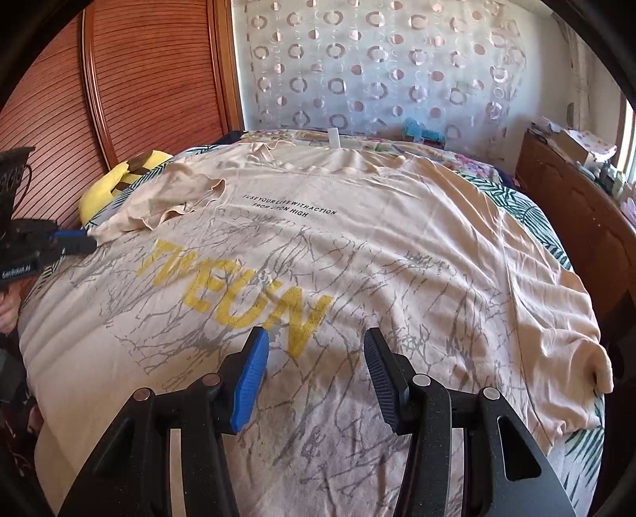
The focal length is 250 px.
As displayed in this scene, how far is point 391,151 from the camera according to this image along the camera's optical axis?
102.6cm

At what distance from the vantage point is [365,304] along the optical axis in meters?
0.143

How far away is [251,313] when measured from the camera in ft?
0.472

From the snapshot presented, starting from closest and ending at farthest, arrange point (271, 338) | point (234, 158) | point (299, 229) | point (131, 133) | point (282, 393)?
point (282, 393), point (271, 338), point (299, 229), point (234, 158), point (131, 133)

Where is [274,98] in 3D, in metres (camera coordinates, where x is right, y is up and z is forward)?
(-0.342, 1.505, 1.738)

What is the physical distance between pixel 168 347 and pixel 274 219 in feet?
0.449

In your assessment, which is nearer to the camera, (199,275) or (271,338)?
(271,338)

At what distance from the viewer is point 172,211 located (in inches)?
9.38

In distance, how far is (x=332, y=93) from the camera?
1586 mm

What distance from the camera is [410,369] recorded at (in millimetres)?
80

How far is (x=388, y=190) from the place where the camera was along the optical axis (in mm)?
236

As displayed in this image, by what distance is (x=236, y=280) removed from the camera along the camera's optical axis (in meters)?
0.163

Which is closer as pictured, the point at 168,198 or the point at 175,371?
the point at 175,371

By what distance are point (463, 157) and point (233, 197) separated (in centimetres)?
130.8

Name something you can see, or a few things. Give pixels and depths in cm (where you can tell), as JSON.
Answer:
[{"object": "sleeve", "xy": [175, 194], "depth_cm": 26.6}, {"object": "wooden slatted door", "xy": [139, 78]}]

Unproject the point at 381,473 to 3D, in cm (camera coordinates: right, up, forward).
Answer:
(3.0, -8.8, 7.7)

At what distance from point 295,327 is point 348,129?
2.055 m

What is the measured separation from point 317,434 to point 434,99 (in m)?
2.094
